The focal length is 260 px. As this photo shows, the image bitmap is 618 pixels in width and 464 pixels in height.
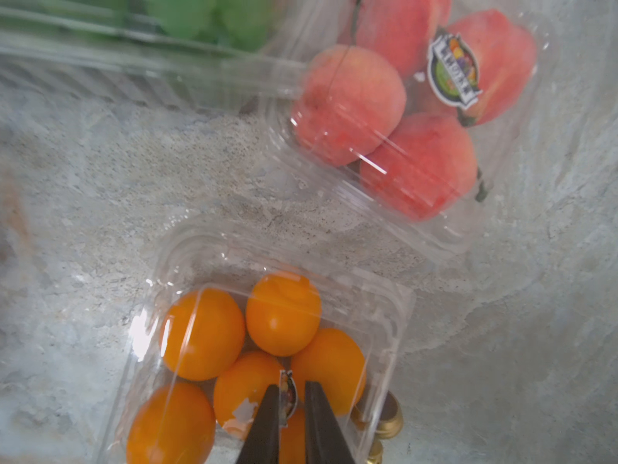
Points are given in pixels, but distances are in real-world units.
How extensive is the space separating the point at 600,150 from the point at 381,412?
0.207 metres

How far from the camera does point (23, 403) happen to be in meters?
0.098

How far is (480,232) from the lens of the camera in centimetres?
15.9

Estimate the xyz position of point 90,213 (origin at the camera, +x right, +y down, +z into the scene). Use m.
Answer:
(-0.092, -0.007, 0.104)

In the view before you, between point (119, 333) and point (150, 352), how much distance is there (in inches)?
0.61

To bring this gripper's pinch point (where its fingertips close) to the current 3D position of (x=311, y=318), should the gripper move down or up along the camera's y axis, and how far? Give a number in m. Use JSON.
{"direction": "up", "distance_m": 0.024}

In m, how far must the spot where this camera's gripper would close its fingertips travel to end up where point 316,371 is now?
0.011

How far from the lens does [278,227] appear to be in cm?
12.3

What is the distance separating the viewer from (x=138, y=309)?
0.357 ft

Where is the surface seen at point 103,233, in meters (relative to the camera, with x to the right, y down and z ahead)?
(-0.088, 0.001, 0.105)

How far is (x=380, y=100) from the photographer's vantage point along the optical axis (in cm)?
9.9

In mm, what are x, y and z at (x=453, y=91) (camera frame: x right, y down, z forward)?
(54, -49, 105)

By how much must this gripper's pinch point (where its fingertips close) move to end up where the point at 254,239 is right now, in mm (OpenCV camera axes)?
(-20, -52, 28)

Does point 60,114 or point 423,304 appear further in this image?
point 423,304

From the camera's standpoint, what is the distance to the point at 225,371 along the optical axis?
0.307 feet

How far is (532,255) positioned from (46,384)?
26.4cm

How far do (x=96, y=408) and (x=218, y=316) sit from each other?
0.249 ft

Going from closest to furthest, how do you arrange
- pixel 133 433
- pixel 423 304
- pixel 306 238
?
1. pixel 133 433
2. pixel 306 238
3. pixel 423 304

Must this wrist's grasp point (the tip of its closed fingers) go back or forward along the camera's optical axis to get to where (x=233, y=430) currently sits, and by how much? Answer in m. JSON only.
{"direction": "back", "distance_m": 0.029}

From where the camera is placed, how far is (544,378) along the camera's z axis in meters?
0.175

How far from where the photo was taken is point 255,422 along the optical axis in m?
0.064

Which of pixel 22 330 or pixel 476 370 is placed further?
pixel 476 370

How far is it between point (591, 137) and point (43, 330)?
0.315m

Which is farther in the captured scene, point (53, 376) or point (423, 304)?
point (423, 304)

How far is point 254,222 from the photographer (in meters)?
0.120

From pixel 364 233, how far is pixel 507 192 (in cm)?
9.6

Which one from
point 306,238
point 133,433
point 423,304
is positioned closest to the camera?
point 133,433
